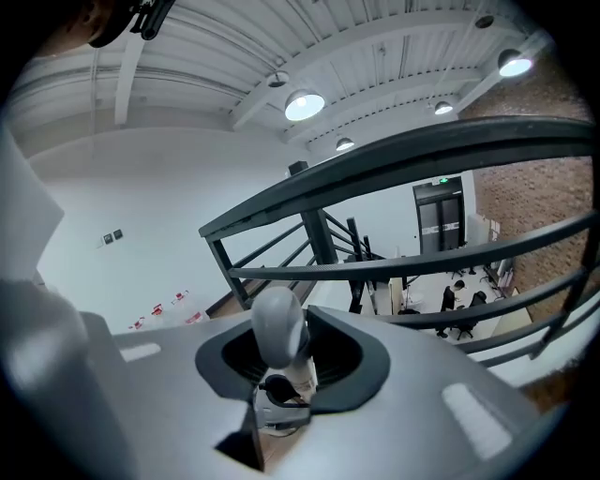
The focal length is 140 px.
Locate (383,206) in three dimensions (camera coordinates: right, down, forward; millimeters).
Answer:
(3218, -1076, 4689)

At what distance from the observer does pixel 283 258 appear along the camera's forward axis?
308.0cm

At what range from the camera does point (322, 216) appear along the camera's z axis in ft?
4.990

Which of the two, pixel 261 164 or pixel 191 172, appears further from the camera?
pixel 261 164

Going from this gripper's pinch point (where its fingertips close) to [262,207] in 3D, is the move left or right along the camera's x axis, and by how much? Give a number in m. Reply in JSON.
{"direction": "left", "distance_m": 0.076}

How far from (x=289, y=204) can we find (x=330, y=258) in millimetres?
1363

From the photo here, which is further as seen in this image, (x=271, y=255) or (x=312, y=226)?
(x=271, y=255)

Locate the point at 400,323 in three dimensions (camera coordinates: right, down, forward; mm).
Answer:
(264, 224, 277)

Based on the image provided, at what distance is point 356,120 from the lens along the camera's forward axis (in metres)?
3.867

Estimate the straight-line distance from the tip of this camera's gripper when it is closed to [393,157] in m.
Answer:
0.231

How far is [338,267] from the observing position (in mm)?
319

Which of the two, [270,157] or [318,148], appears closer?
[270,157]

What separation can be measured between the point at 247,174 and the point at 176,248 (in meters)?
1.767

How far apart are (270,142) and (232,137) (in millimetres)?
1140

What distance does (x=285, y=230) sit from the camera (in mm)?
3254

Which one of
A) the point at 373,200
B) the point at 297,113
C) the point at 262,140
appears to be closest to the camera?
the point at 297,113

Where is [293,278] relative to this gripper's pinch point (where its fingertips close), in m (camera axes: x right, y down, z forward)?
(-0.001, 0.069, 0.283)

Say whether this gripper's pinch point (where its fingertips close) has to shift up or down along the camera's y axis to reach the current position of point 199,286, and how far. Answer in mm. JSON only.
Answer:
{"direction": "down", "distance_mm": 615}

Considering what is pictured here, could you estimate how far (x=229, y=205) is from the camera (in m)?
2.116

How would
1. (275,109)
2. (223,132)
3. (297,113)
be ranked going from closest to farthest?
1. (297,113)
2. (223,132)
3. (275,109)

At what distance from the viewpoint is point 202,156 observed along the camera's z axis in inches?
68.09

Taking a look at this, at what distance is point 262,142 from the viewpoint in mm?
2837

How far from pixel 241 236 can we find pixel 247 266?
511mm

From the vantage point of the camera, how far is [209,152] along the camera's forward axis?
1.832m

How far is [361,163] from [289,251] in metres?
3.133

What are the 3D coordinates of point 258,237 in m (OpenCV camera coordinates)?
(-0.707, 0.034, 2.553)

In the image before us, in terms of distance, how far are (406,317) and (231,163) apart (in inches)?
109.57
